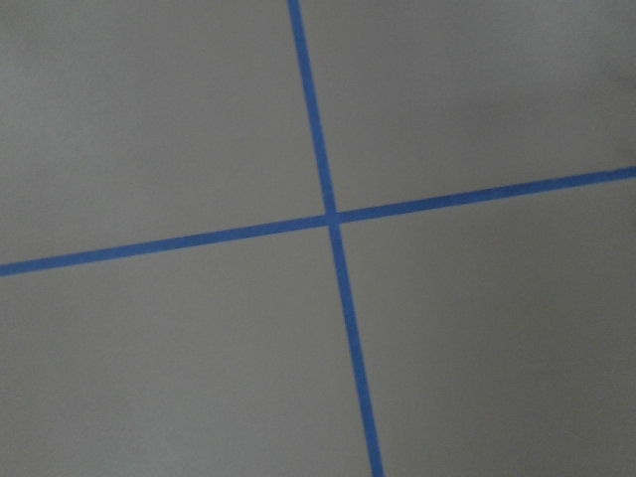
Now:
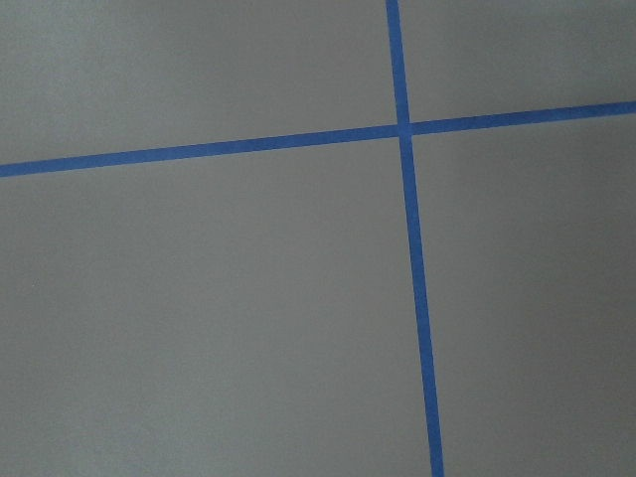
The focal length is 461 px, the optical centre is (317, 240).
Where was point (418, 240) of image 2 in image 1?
[352, 322]
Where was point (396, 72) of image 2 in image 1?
[321, 165]
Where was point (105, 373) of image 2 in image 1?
[62, 465]
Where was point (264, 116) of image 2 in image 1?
[201, 213]
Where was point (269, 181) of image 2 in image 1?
[209, 274]
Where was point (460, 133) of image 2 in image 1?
[385, 219]
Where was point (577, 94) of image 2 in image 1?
[492, 177]
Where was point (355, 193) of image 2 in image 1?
[290, 280]
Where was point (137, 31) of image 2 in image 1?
[79, 140]
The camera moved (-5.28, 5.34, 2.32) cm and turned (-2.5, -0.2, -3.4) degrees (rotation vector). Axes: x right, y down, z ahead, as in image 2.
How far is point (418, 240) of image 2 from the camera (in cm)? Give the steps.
Match in image 1: (352, 322)
Lens distortion: small
Corrected for the turn = (352, 322) rotated by (2.5, 0.2, 3.4) degrees = (349, 303)
Parallax in x = 349 - 418 = -69 px
Pixels from centre = 349 - 317 = 32 px
Depth = (focal length * move right - pixels from centre * move ahead) / parallax = (461 * (-5.28) - 32 * 2.32) / (-69) = (-2434.08 - 74.24) / (-69) = -2508.32 / (-69) = 36.4 cm
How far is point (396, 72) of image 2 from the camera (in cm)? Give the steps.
Match in image 1: (321, 165)
Lens distortion: small
Corrected for the turn = (321, 165) rotated by (2.5, 0.2, 3.4) degrees = (328, 145)
Parallax in y = 145 - 72 = 73 px
Pixels from centre = 145 - 240 = -95 px
Depth = (focal length * move down - pixels from centre * move ahead) / parallax = (461 * 5.34 - (-95) * 2.32) / 73 = (2461.74 - (-220.4)) / 73 = 2682.14 / 73 = 36.7 cm
